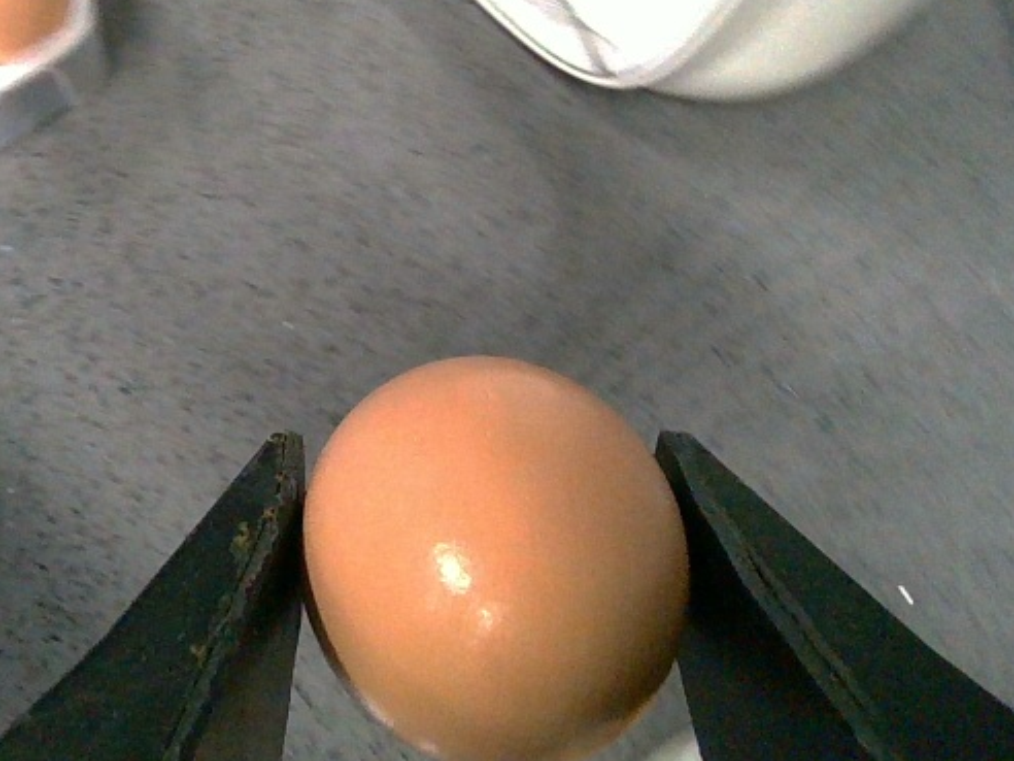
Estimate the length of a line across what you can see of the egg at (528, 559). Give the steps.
True size ≈ 3.8 cm
Endpoints: (306, 559), (687, 559)
Apparent size = 687 − 306 = 381 px
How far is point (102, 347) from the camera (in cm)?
24.4
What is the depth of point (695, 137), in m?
0.299
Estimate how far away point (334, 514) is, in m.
0.083
